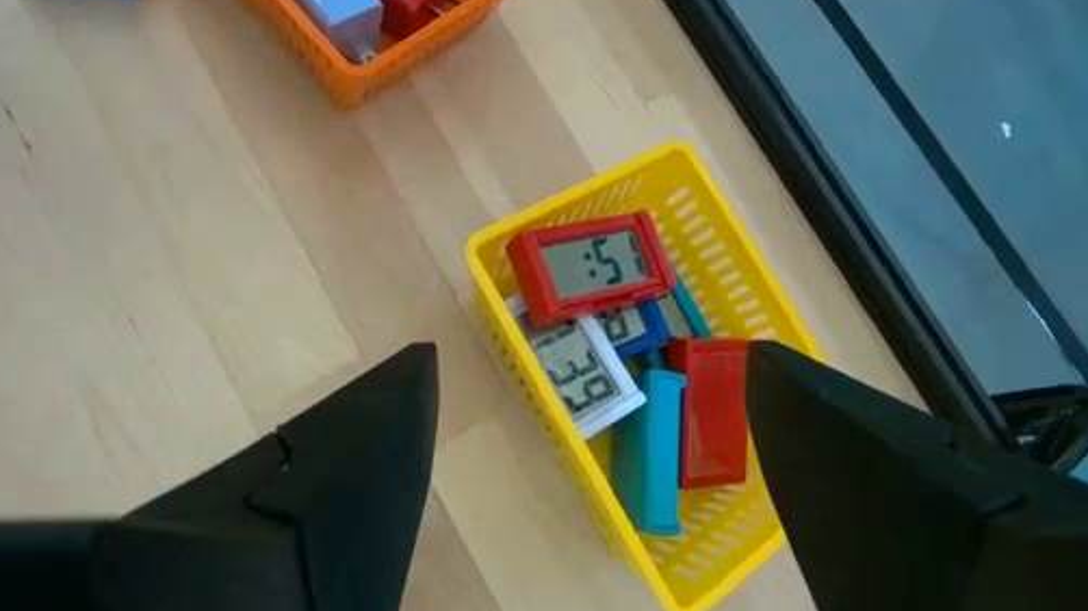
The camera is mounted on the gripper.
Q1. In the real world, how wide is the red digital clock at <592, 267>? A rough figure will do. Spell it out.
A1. Three centimetres

